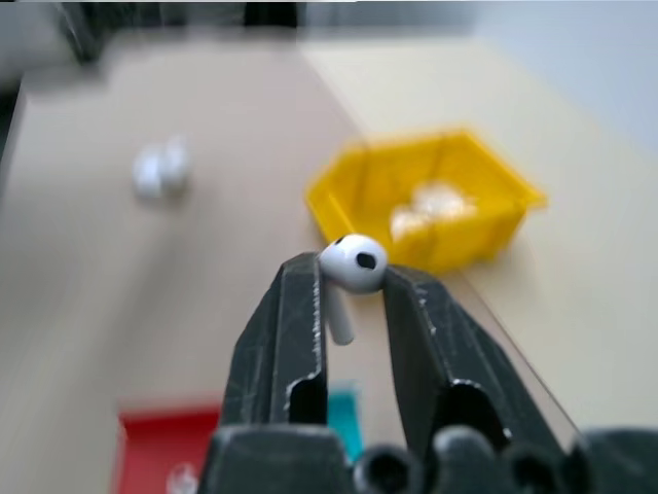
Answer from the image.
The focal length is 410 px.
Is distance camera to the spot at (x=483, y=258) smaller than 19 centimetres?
No
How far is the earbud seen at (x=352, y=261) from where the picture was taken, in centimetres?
Approximately 9.6 centimetres.
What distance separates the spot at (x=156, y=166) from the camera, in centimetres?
37.3 centimetres.
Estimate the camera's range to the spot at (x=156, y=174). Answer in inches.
Roughly 14.7 inches.
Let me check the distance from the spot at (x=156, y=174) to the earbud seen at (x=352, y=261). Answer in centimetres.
Looks like 32.9 centimetres.
